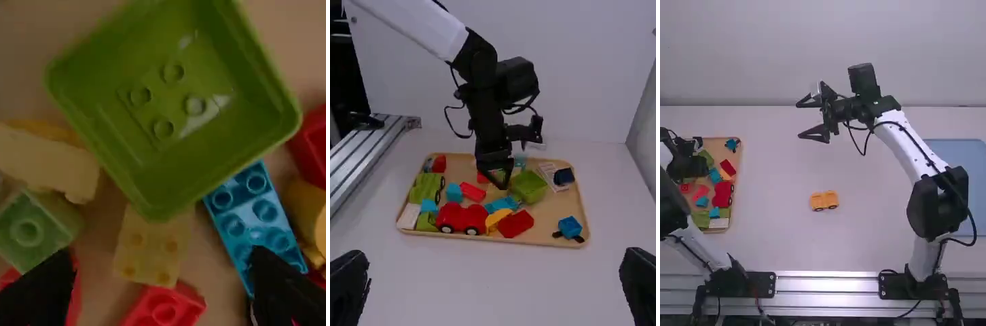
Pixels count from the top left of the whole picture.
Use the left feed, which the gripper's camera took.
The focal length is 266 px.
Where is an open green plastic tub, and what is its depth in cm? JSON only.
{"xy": [172, 108], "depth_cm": 10.9}
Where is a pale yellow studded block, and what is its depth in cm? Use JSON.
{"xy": [155, 247], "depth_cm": 12.8}
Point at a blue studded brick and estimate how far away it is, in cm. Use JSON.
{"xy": [254, 217], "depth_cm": 12.5}
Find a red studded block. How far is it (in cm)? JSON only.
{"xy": [166, 305], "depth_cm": 14.2}
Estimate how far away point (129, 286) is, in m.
0.152
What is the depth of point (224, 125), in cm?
10.7
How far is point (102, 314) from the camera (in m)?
0.156
